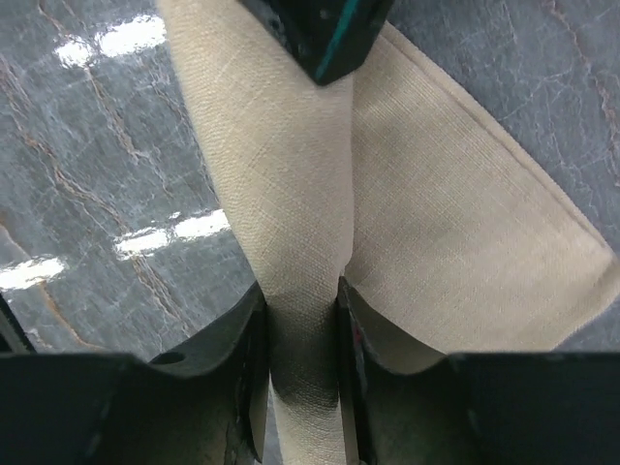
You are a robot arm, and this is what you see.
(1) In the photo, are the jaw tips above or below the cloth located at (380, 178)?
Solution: below
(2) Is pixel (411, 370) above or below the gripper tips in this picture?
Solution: below
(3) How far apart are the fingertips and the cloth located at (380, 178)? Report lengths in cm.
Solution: ~5.1 centimetres
